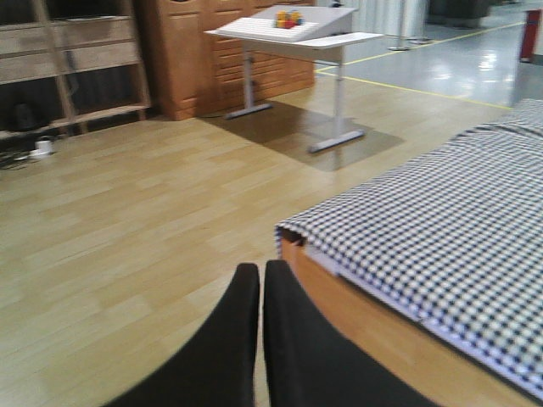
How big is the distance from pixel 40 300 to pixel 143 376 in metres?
0.578

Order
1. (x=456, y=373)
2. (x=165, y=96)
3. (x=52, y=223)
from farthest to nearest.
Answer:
(x=165, y=96)
(x=52, y=223)
(x=456, y=373)

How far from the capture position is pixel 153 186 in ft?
7.745

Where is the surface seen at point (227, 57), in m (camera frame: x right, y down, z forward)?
(-0.280, -1.069, 3.517)

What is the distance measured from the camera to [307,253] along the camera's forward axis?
3.368ft

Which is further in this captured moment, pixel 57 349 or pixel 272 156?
pixel 272 156

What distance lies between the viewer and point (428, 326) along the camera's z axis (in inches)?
31.82

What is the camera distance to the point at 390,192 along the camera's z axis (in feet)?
3.695

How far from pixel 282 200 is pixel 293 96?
2041 mm

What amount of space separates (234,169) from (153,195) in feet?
1.685

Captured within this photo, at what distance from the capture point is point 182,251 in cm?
178.5

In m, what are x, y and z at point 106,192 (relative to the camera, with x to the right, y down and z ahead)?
(-0.847, 0.036, 2.317)

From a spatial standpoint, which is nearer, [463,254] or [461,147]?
[463,254]

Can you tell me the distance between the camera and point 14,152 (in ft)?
9.523

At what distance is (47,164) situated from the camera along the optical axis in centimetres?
271.0

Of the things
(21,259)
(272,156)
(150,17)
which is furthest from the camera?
(150,17)

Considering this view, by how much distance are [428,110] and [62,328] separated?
2999 mm

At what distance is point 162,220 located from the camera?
2023mm

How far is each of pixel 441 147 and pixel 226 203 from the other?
3.617 feet

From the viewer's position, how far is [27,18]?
117.88 inches

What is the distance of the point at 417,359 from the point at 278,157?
1.885 meters

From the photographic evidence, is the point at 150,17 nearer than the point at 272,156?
No

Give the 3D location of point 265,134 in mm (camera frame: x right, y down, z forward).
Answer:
(27, -372, 3057)
